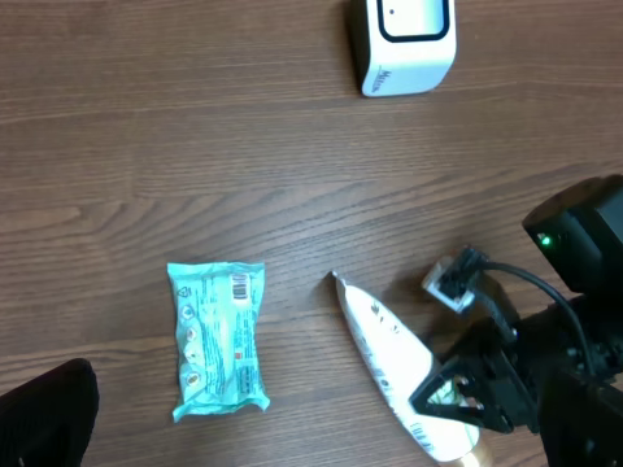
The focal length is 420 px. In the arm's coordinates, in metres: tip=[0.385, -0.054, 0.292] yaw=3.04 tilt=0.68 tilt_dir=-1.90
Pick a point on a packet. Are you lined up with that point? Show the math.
Packet: pixel (218, 287)
Where the gripper would land, going straight down: (250, 339)
Gap right in the image ≈ -0.030 m
Gap up in the image ≈ 0.043 m
Image right, in the arm's axes = (cos(yaw), sin(yaw)) = (cos(3.04), sin(3.04)) = (-0.995, 0.101)
Image up, in the arm's axes = (-sin(yaw), cos(yaw)) = (-0.101, -0.995)
Move = gap right * image right + gap up * image up = -0.030 * (-0.995, 0.101) + 0.043 * (-0.101, -0.995) = (0.026, -0.046) m
Target = tip + move = (0.385, -0.054) + (0.026, -0.046) = (0.411, -0.100) m
Length of the move = sqrt(0.026^2 + (-0.046)^2) = 0.053 m
Lined up (within 0.02 m)? 0.053 >= 0.02, so no
